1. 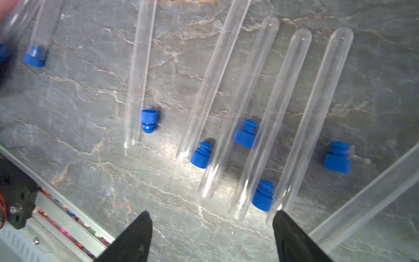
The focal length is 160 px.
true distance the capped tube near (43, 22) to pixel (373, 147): 36.7cm
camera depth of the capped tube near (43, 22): 20.3cm
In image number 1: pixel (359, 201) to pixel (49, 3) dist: 37.5cm
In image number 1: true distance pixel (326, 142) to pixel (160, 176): 15.6cm
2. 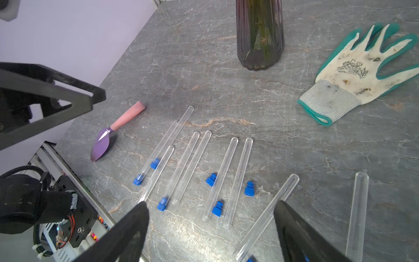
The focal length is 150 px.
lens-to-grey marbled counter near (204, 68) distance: 41.1cm
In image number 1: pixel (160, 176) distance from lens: 17.4cm
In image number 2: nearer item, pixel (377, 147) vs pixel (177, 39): Pixel (377, 147)
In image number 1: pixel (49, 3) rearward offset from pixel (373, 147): 7.9cm
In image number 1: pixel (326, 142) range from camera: 12.9cm
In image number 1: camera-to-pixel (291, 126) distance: 13.5cm
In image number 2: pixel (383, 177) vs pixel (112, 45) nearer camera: Pixel (383, 177)
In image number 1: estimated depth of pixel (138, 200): 18.4cm
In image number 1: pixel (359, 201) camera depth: 12.6cm
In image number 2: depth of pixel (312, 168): 24.1cm
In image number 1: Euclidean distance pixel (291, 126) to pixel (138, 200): 17.2cm
